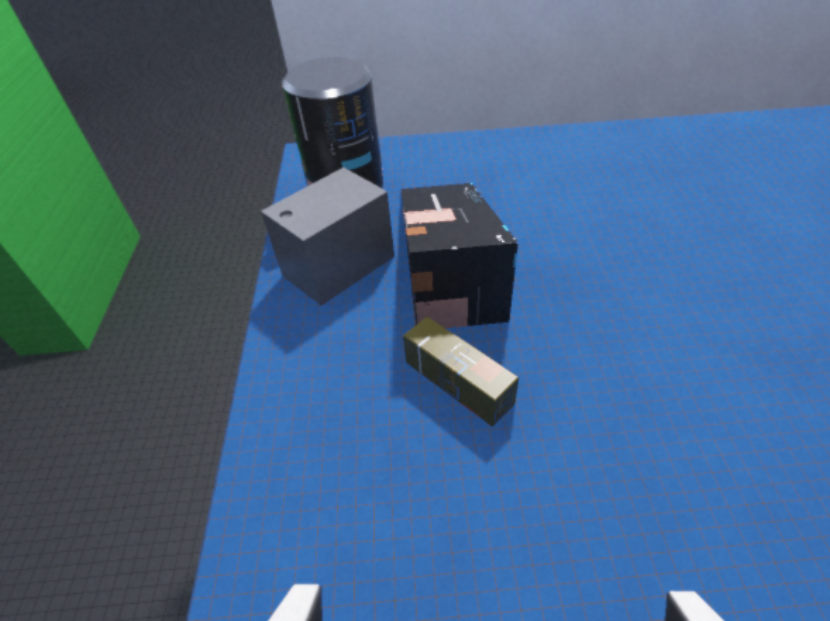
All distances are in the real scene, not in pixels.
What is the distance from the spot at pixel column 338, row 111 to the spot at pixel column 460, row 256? 18.1 centimeters
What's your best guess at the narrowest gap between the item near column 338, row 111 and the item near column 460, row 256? 1.7 centimeters
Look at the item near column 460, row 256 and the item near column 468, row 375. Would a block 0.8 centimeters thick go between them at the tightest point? yes
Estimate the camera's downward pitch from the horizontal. 46 degrees
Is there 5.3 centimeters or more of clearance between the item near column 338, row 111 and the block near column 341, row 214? no
